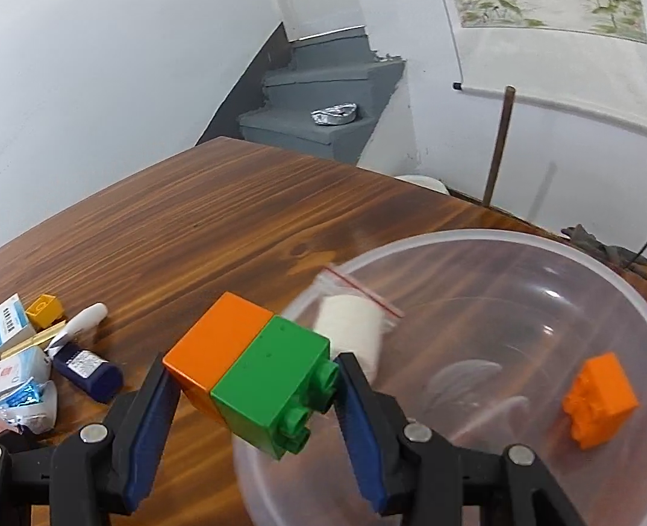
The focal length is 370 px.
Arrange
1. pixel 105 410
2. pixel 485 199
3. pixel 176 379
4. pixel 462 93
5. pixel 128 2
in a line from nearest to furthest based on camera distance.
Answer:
1. pixel 176 379
2. pixel 105 410
3. pixel 485 199
4. pixel 462 93
5. pixel 128 2

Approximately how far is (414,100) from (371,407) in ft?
4.94

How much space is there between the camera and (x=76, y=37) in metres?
1.27

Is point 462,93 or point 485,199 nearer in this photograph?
point 485,199

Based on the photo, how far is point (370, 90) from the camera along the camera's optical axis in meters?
1.29

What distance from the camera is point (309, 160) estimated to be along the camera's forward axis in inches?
20.69

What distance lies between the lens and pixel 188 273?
1.083ft

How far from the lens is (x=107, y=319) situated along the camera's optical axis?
0.29m

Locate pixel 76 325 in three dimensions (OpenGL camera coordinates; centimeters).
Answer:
(-19.7, -5.1, -24.7)

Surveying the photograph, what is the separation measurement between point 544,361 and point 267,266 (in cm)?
22.8

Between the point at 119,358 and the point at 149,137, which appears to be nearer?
the point at 119,358

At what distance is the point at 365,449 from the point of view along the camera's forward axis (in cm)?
8.0

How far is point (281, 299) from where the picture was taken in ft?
0.90

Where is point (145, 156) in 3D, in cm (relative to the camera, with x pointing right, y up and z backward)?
(-92.6, 57.8, -174.4)

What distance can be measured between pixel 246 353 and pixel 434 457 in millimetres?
56

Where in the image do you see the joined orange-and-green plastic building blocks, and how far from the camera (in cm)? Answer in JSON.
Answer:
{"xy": [256, 381], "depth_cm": 9.2}

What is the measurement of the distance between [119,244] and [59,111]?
158.3 centimetres

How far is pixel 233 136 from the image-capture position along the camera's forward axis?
198.1cm
